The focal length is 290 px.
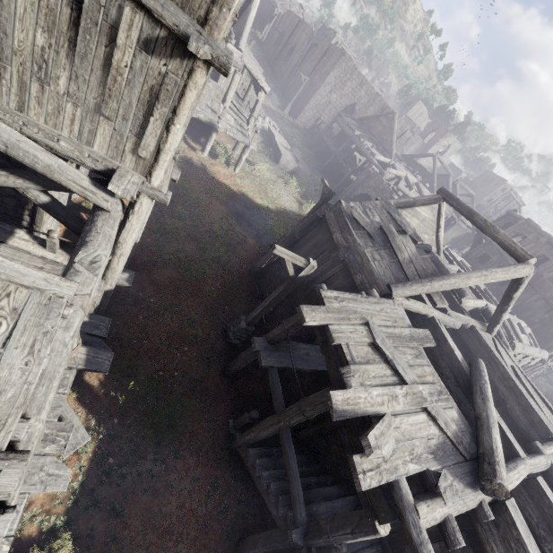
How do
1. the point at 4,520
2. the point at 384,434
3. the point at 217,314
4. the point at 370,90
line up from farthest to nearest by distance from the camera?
the point at 370,90 > the point at 217,314 > the point at 384,434 > the point at 4,520

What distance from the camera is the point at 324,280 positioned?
10630 mm

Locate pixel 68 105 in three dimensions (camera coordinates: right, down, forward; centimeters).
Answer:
(-352, -290, 492)

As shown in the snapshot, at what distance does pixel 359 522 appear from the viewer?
17.1 ft

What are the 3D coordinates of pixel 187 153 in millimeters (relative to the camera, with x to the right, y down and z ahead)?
(-5421, -7520, 17679)

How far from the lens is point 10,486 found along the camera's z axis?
9.25 feet

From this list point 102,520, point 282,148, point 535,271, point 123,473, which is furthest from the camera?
point 282,148

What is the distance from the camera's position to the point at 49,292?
405cm

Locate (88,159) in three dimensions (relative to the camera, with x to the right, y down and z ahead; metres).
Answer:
(-3.57, -2.21, 5.50)

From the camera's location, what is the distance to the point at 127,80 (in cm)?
478

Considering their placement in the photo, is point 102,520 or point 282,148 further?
point 282,148

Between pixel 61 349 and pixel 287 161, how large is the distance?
80.2 feet

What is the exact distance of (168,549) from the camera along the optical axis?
6.47 m

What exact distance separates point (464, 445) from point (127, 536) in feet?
24.4

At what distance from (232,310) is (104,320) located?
5.61 m

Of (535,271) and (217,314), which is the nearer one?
(217,314)

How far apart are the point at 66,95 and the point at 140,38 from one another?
1.58m

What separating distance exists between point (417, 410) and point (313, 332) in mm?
4779

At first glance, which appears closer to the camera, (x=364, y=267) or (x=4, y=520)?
(x=4, y=520)

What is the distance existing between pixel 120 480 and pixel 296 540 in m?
4.18

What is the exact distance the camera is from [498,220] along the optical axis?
26.1 meters

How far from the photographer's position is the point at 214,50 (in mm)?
4551

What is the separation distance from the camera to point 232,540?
7.24 meters
